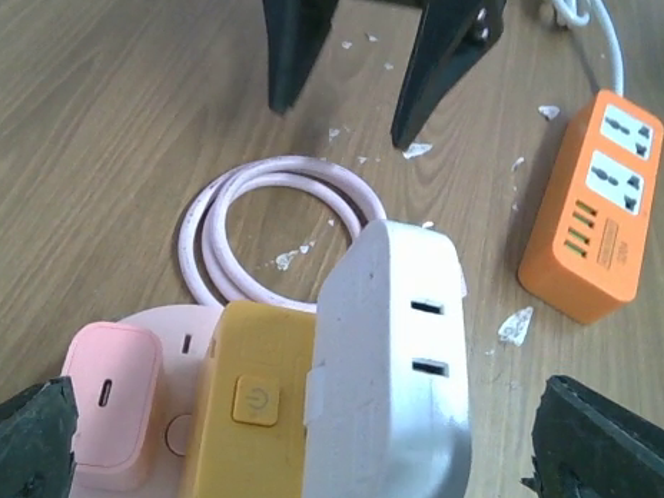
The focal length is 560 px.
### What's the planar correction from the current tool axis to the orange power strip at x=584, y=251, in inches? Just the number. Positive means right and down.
[5.8, 2.7]

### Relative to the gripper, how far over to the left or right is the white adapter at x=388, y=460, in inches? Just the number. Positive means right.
0.6

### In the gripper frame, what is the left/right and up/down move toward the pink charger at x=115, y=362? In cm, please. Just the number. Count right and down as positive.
[-5.5, 3.9]

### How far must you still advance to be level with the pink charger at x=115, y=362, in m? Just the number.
0.060

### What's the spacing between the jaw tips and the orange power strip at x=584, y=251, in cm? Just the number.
24.3

